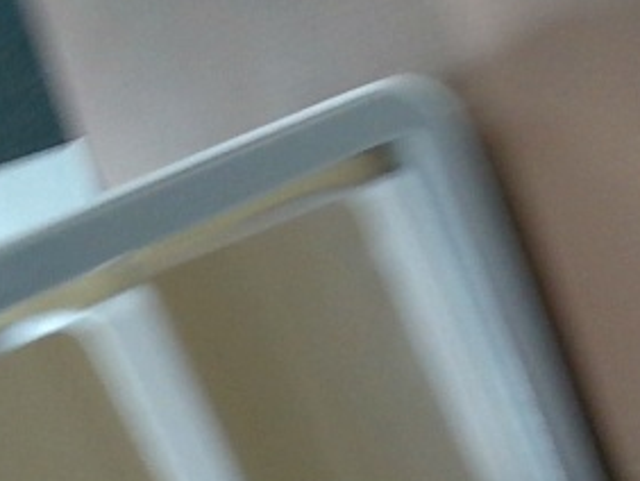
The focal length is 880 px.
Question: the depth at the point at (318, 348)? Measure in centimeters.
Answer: I'd say 21.9 centimeters.

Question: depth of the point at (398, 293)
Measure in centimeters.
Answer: Roughly 22.4 centimeters from the viewpoint.

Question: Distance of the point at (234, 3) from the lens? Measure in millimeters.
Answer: Its depth is about 304 millimeters.

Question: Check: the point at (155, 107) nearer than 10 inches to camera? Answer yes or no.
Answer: No

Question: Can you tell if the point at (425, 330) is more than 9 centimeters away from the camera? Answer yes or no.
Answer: Yes

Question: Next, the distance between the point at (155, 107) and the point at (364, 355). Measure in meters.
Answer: That's roughly 0.243 meters.

